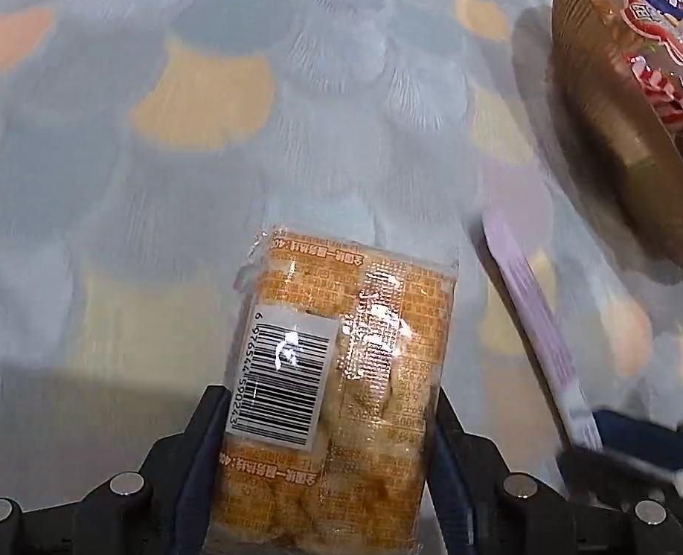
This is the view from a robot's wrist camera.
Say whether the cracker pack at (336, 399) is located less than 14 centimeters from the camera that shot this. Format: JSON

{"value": true}

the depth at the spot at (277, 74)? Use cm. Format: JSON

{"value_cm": 16.4}

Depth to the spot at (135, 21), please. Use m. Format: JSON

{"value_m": 0.145}

